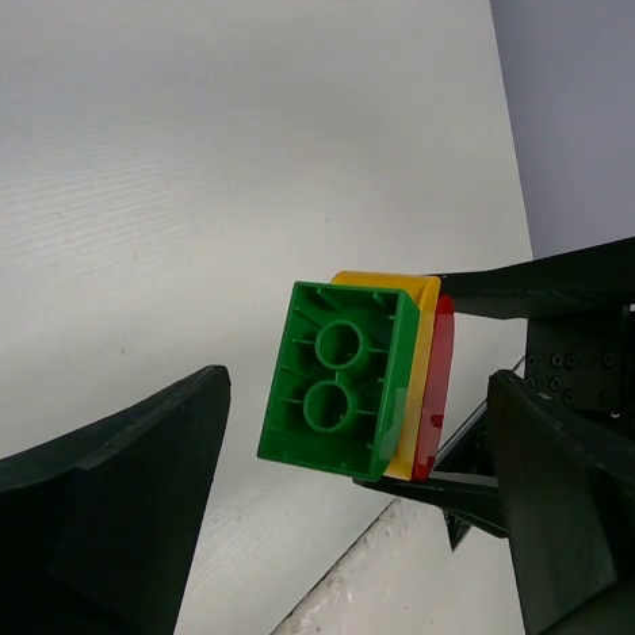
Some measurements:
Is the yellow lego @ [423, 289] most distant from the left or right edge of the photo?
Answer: left
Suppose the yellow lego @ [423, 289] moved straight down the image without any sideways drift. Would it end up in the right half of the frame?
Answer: yes
